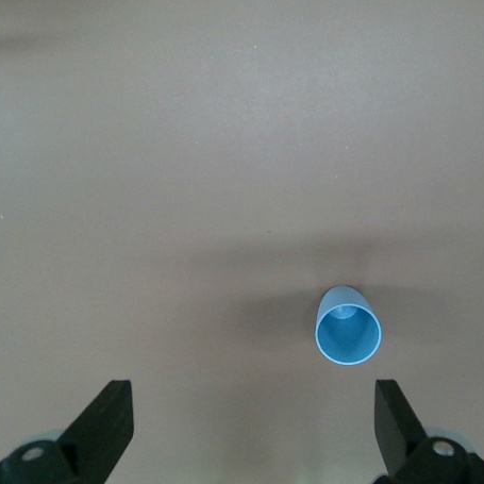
Query: With respect to the gripper, is the blue cup located on the left or on the right? Tell me briefly.
Result: Confirmed: right.
Query: Estimate depth: the blue cup. (in millimeters) Tell me briefly.
Result: Somewhere near 580 mm.
